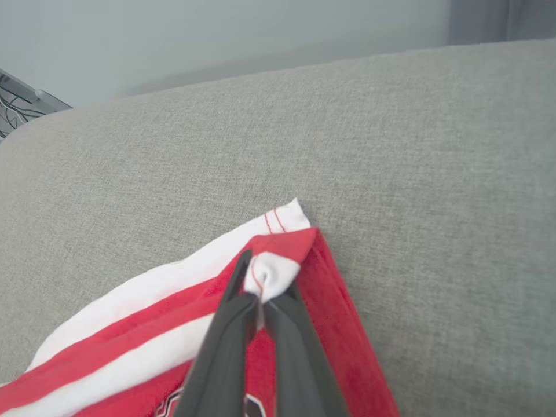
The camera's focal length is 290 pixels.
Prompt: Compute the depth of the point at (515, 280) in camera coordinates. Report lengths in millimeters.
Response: approximately 93 mm

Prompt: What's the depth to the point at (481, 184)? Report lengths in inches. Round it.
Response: approximately 4 in

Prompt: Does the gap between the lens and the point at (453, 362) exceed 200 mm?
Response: no

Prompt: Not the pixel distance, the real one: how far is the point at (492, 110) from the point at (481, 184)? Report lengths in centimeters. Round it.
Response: approximately 3 cm

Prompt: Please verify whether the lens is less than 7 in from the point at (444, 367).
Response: yes

